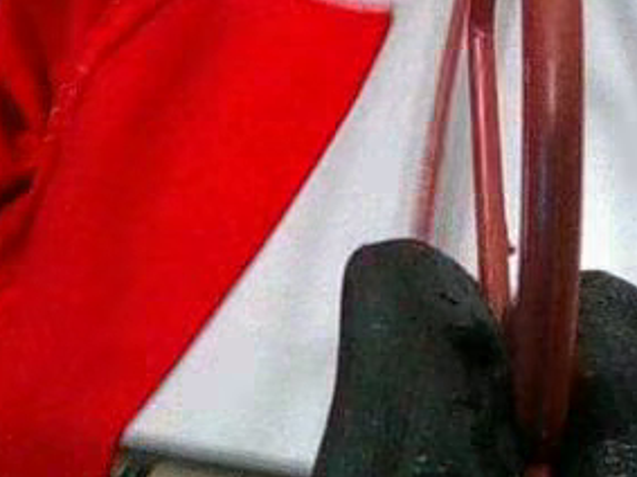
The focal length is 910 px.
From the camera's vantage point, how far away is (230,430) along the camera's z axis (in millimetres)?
185

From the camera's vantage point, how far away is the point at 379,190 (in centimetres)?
20.5

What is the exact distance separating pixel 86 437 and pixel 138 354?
21mm

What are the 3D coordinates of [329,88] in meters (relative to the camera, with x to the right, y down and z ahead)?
(0.003, -0.039, 0.237)

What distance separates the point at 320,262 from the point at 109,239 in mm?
63

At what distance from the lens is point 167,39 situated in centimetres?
26.4

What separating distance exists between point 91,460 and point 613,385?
163 mm

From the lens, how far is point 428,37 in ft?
0.757

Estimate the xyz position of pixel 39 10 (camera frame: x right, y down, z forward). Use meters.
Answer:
(-0.086, -0.071, 0.292)

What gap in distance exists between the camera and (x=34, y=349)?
0.231 m

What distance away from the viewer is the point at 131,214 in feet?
0.776

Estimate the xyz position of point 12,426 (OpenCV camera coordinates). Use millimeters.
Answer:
(-71, 45, 225)

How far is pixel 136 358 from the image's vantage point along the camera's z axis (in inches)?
8.40

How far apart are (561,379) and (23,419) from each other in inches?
7.21

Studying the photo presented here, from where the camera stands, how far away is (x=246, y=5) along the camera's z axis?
10.56 inches

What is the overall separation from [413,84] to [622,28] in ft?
0.187

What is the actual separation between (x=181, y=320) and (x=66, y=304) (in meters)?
0.036

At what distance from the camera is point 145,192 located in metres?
0.239
